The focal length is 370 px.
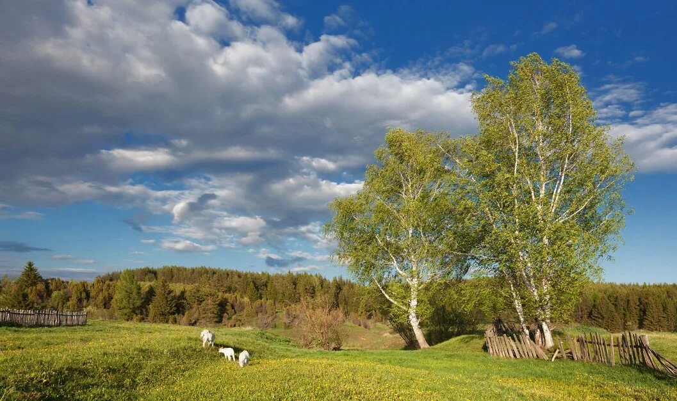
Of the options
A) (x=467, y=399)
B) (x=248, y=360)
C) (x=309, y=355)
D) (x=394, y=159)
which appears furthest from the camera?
(x=394, y=159)

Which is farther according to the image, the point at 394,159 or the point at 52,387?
the point at 394,159

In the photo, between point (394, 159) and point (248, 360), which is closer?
point (248, 360)

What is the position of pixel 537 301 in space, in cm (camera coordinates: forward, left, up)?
(2505, -1327, -674)

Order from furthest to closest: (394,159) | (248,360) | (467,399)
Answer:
(394,159)
(248,360)
(467,399)

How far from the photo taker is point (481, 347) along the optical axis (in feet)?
95.1

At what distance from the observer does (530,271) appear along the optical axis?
84.0 ft

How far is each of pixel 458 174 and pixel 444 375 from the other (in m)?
20.4

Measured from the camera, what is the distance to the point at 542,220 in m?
25.0

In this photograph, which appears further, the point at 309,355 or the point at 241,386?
the point at 309,355

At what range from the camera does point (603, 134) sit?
26719 millimetres

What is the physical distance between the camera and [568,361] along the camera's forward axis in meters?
21.2

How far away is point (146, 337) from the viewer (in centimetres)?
2155

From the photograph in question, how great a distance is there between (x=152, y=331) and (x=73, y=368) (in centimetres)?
2438

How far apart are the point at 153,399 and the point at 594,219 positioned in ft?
97.4

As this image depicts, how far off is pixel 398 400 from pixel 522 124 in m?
24.7

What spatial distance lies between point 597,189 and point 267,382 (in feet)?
84.7

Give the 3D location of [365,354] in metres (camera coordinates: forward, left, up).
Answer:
(26.38, -1.89, -10.84)

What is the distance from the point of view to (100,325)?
37.8 meters

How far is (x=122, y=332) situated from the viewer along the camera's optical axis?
30.7 meters

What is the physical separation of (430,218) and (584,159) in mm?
12568

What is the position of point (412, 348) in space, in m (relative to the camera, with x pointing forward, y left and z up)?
(38.78, -7.69, -15.27)

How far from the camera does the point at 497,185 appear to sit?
28047 millimetres
